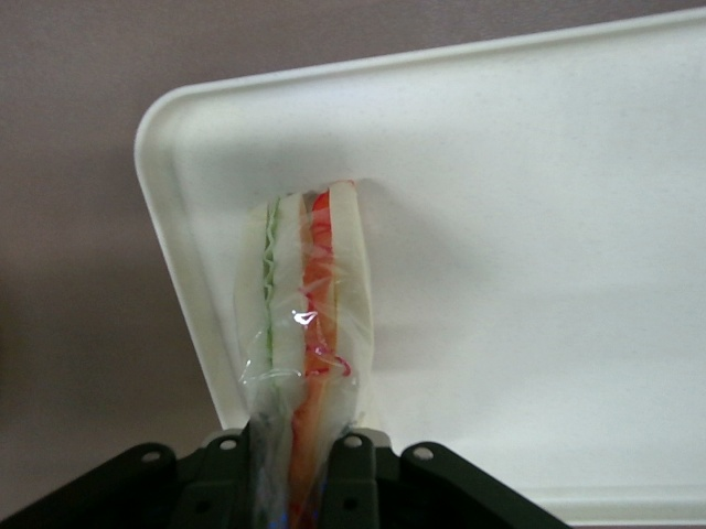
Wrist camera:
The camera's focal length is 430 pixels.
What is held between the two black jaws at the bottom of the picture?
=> A wrapped sandwich
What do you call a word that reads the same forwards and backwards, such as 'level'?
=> A word that reads the same in both directions is called a palindrome.
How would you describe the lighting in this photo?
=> The lighting is fairly dim and soft, with gentle shadows on the white surface.
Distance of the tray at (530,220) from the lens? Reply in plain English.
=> Roughly 19.3 centimetres.
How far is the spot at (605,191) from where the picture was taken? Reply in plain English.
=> The spot at (605,191) sits about 18.5 centimetres away.
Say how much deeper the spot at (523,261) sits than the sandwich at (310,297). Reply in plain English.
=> Depth difference is 6.0 centimetres.
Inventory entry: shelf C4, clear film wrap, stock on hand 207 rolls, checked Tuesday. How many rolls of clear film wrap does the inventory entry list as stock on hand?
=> 207 rolls
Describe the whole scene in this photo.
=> A black gripper reaches in from the bottom edge, holding a sandwich in clear plastic wrap with green and red-orange layers of filling. Behind it is a large white tray with rounded corners, resting on a plain brownish-grey surface.
